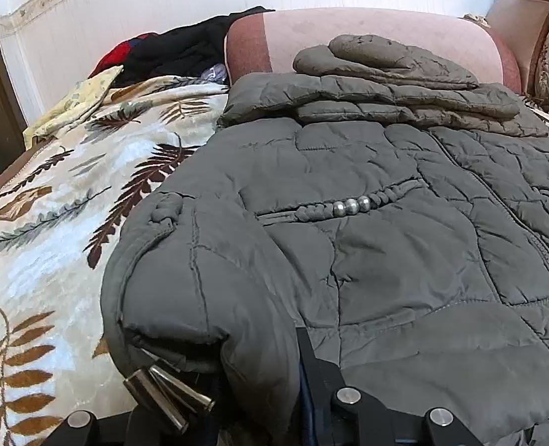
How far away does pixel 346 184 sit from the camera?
0.727ft

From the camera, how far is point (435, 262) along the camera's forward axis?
0.148m

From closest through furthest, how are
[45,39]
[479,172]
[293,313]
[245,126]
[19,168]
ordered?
1. [293,313]
2. [479,172]
3. [245,126]
4. [19,168]
5. [45,39]

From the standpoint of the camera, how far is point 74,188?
33.7cm

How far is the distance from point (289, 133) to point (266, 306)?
249 millimetres

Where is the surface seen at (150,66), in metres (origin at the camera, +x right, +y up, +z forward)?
(-0.324, 0.431, 0.703)

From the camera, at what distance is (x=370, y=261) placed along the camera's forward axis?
6.22 inches

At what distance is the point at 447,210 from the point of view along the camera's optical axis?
182mm

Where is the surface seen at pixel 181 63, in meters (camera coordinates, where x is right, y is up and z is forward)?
(-0.231, 0.416, 0.688)

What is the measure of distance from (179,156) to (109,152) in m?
0.091

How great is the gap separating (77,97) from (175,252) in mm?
848

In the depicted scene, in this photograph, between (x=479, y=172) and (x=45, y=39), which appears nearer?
(x=479, y=172)

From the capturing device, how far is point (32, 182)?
0.431 meters

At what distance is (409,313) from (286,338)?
0.071 meters

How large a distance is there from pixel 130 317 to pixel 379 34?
75.5 cm

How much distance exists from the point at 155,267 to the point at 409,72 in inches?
15.80

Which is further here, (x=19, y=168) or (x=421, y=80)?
(x=19, y=168)

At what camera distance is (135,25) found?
2.569 feet

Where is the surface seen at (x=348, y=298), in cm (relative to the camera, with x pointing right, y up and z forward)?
(3.6, -3.6, 14.3)

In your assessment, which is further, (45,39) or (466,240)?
(45,39)

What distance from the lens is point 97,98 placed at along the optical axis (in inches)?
25.82

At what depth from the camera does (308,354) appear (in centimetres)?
9.3

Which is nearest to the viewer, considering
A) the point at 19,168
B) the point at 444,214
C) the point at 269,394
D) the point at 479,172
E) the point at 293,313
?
the point at 269,394
